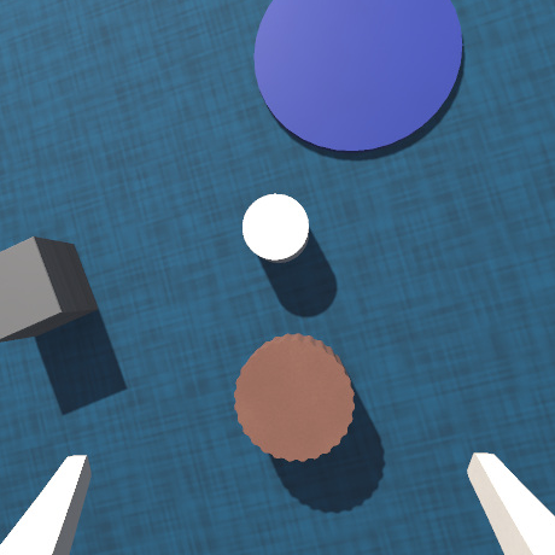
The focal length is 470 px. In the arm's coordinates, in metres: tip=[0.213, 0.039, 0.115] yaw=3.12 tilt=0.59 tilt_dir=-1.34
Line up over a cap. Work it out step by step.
Cap: pixel (294, 398)
Going straight down, the gripper lands at: (296, 374)
Gap right in the image ≈ -0.001 m
Gap up in the image ≈ -0.010 m
Image right, in the arm's axes = (cos(yaw), sin(yaw)) = (cos(3.12), sin(3.12)) = (-1.000, 0.022)
Image up, in the arm's axes = (-sin(yaw), cos(yaw)) = (-0.022, -1.000)
Move = gap right × image right + gap up × image up = -0.001 × (-1.000, 0.022) + (-0.010) × (-0.022, -1.000) = (0.001, 0.010) m
New position = tip + move = (0.213, 0.039) + (0.001, 0.010) = (0.214, 0.049) m
Distance to move = √(0.001² + 0.010²) = 0.010 m
Already lined up (within 0.02 m)? 0.010 < 0.02, so yes
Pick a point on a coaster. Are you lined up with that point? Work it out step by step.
Coaster: pixel (357, 58)
Going straight down, the gripper lands at: (296, 374)
Gap right in the image ≈ 0.030 m
Gap up in the image ≈ 0.150 m
Image right, in the arm's axes = (cos(yaw), sin(yaw)) = (cos(3.12), sin(3.12)) = (-1.000, 0.022)
Image up, in the arm's axes = (-sin(yaw), cos(yaw)) = (-0.022, -1.000)
Move = gap right × image right + gap up × image up = 0.030 × (-1.000, 0.022) + 0.150 × (-0.022, -1.000) = (-0.033, -0.149) m
New position = tip + move = (0.213, 0.039) + (-0.033, -0.149) = (0.180, -0.110) m
Distance to move = √((-0.033)² + (-0.149)²) = 0.153 m
Lined up (within 0.02 m)? 0.153 ≥ 0.02, so no
